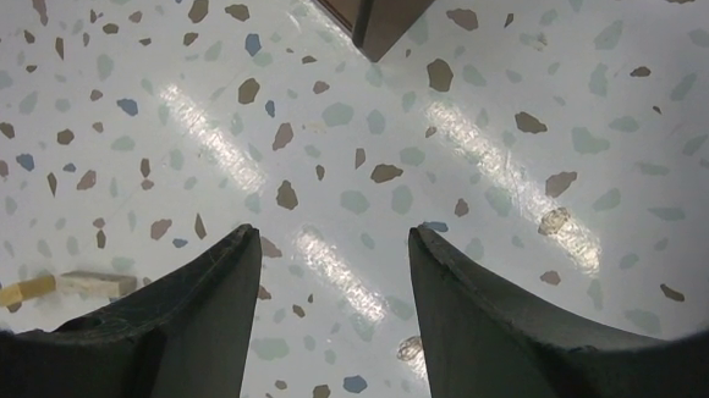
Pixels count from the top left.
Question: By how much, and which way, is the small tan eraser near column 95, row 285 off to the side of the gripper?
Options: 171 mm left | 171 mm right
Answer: 171 mm left

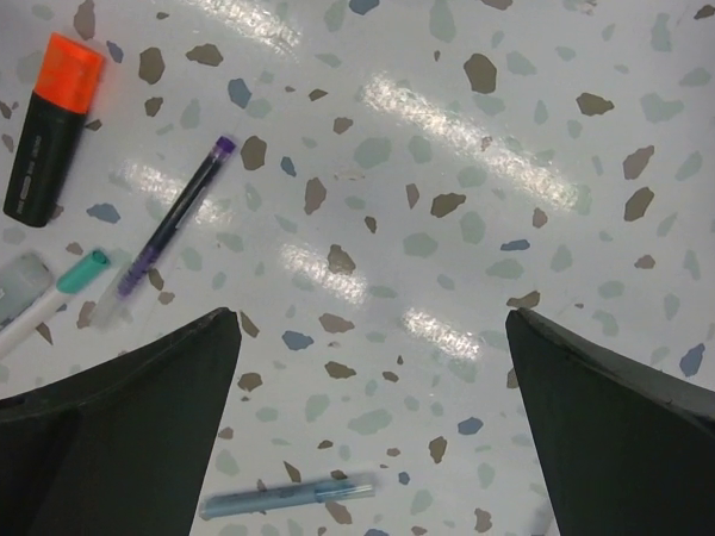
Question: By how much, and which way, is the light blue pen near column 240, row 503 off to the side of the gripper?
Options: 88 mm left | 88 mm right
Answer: 88 mm left

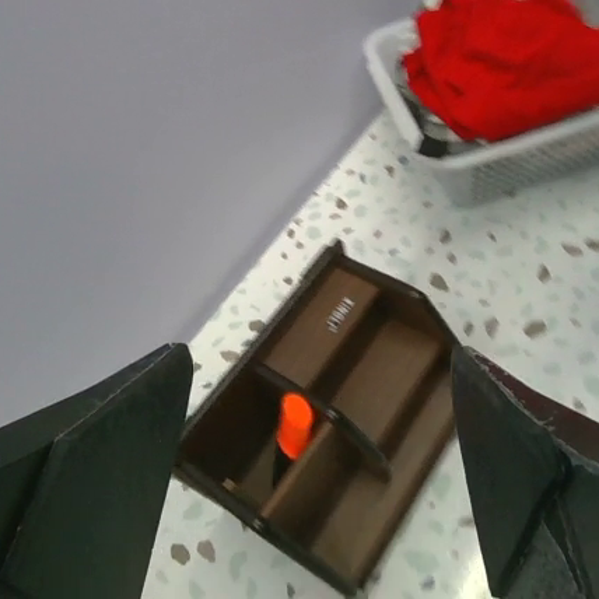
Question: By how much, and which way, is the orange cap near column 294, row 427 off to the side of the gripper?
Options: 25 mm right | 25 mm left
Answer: 25 mm left

